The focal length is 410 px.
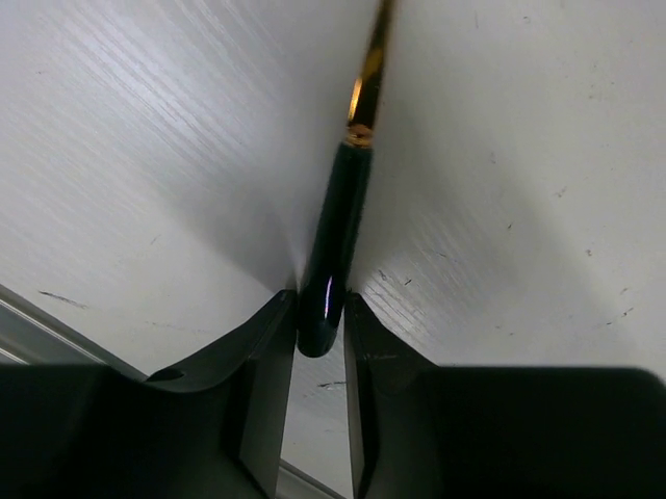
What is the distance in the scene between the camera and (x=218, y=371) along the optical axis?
0.075 meters

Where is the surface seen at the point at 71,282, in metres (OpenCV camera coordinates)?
(-0.096, 0.011, 0.148)

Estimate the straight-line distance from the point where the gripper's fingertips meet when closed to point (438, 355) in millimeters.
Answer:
56

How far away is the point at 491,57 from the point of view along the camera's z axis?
0.105 m

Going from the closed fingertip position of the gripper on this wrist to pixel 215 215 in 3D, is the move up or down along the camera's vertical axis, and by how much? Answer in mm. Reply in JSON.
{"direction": "up", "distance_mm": 29}

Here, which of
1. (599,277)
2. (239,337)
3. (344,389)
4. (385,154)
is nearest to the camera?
(239,337)

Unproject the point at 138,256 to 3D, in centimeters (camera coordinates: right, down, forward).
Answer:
(-6.7, 0.1, 14.1)

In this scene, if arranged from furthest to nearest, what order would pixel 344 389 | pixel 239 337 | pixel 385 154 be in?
pixel 344 389 > pixel 385 154 > pixel 239 337

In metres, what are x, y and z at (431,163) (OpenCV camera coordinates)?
(0.029, -0.026, 0.121)

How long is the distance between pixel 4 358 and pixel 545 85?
0.217 m

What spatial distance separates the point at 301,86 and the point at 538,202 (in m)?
0.080

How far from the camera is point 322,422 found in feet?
0.617

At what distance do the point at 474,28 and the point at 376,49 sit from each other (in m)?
0.025

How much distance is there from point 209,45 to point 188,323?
9.9 centimetres

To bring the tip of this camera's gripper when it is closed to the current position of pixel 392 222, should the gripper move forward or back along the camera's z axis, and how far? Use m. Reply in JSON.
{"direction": "back", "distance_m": 0.018}

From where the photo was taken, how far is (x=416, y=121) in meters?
0.114

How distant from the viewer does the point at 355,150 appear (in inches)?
4.65

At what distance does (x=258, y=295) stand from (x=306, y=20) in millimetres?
90

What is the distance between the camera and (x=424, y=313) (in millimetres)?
152

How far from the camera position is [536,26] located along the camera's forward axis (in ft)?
0.332

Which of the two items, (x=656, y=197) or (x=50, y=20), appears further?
(x=656, y=197)

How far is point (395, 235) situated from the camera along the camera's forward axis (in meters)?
0.134

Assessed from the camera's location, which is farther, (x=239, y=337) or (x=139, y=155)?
(x=139, y=155)

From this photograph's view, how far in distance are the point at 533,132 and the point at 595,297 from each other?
71mm

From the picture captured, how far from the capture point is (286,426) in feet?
0.625

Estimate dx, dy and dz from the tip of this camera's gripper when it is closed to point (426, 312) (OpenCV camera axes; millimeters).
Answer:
(41, 5, 2)

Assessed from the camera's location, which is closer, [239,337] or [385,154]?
[239,337]
